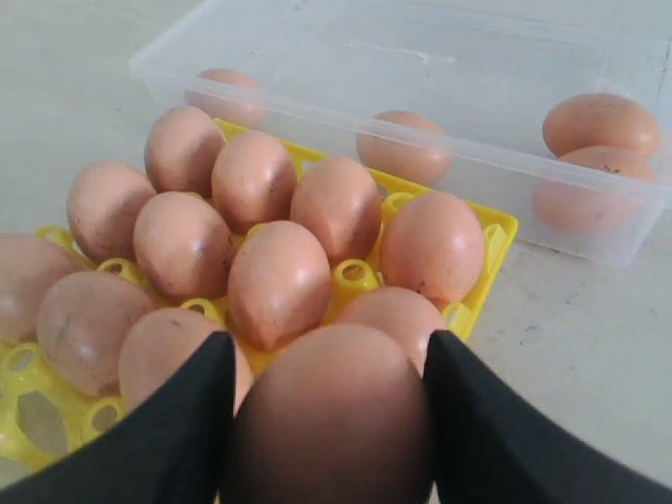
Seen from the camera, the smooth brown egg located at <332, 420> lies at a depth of 0.090 m.
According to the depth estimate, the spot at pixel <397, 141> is 0.262 m from the camera.
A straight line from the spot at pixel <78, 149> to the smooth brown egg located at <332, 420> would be 0.350 m long.
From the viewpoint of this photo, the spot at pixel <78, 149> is 0.374 m away.
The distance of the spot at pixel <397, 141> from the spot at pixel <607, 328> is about 0.136 m.
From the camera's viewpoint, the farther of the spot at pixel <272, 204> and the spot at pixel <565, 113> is the spot at pixel <565, 113>.
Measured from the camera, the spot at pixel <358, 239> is 0.224 m away.
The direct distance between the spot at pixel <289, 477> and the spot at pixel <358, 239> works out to 0.143 m.
